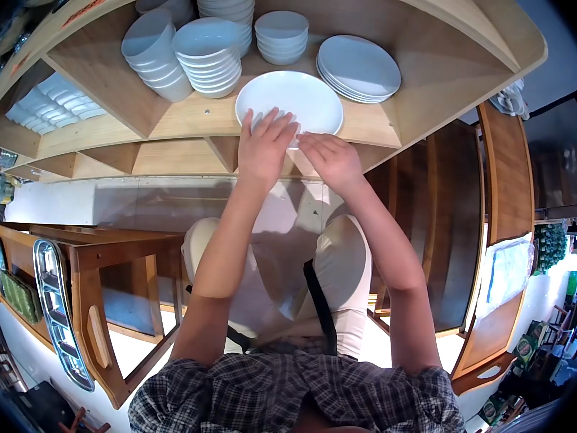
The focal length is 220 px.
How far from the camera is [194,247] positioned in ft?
1.310

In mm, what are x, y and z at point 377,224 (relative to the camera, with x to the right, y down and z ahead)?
(147, 15, 343)

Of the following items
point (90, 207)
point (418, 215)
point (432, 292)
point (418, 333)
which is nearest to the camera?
point (418, 333)

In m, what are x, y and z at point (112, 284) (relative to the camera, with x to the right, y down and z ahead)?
(-0.414, 0.167, 0.383)

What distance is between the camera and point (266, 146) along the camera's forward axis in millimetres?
315

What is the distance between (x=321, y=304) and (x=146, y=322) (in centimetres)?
42.2

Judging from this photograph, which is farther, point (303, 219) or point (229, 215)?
point (303, 219)

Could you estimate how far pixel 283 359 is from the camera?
10.49 inches

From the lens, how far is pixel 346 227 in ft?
1.957

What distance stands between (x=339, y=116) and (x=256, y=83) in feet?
0.557

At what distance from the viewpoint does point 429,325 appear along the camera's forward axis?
0.867 feet

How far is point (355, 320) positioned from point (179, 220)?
724 millimetres

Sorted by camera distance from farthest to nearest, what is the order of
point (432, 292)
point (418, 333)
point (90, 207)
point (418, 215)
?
point (90, 207), point (418, 215), point (432, 292), point (418, 333)

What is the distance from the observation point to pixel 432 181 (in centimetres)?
44.7

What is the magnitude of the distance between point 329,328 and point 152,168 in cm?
82.5

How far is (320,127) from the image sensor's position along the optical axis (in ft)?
1.255

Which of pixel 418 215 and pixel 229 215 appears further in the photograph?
pixel 418 215

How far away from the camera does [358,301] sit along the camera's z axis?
1.753 feet

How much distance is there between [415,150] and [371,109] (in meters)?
0.356

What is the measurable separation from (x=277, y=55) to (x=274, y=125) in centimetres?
19.7

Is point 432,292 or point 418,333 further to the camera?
point 432,292

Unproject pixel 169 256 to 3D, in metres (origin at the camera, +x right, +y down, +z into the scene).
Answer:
(-0.288, 0.099, 0.476)

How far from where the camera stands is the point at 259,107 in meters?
0.376
